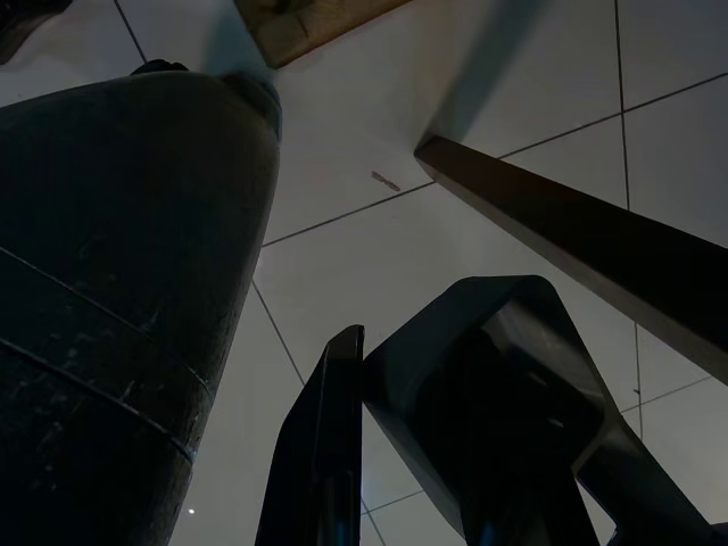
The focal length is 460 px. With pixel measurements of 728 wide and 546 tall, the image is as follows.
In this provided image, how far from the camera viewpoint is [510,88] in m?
0.580

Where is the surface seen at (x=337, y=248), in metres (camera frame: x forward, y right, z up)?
(0.627, -0.035, 0.021)

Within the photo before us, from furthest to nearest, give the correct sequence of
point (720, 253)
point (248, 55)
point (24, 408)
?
point (248, 55)
point (720, 253)
point (24, 408)

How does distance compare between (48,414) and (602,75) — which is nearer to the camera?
(48,414)

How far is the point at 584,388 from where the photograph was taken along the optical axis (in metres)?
0.098

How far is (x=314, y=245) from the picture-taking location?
2.035 ft

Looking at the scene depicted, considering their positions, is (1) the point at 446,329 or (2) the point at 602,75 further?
(2) the point at 602,75

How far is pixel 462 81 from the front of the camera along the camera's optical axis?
0.569 meters

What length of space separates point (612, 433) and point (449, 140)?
19.45 inches

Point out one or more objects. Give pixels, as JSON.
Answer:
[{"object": "counter leg", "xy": [569, 239]}]

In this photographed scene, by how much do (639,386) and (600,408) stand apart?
0.825 m

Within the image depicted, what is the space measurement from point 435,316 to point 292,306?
1.819 ft

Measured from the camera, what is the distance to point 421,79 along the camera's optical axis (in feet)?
1.849

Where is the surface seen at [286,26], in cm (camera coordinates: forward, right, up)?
(51.0, -8.5, 26.3)

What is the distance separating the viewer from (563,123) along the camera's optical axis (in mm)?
605

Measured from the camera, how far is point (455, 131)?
1.938 feet

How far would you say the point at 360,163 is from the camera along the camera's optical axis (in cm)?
59.0

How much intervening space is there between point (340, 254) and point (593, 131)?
37.6cm
